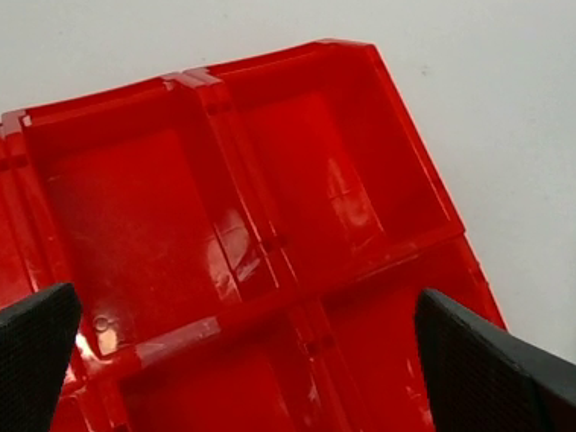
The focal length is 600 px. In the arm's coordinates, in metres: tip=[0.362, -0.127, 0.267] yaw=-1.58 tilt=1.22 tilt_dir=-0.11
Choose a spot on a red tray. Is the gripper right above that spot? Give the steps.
Red tray: at (246, 218)
Going straight down, the gripper lands at: (172, 361)
Error right in the picture ≈ 0.037 m
Error up in the picture ≈ 0.081 m
Picture right, in the arm's axes = (cos(yaw), sin(yaw)) = (cos(-1.58), sin(-1.58)) = (-0.009, -1.000)
Picture up, in the arm's axes = (-sin(yaw), cos(yaw)) = (1.000, -0.009)
Move = error right · picture right + error up · picture up = 0.037 · (-0.009, -1.000) + 0.081 · (1.000, -0.009) = (0.081, -0.038) m
Target = tip + move = (0.362, -0.127) + (0.081, -0.038) = (0.443, -0.165) m
Distance to move = √(0.081² + (-0.038)²) = 0.089 m
Lined up (within 0.02 m)? 0.089 ≥ 0.02, so no
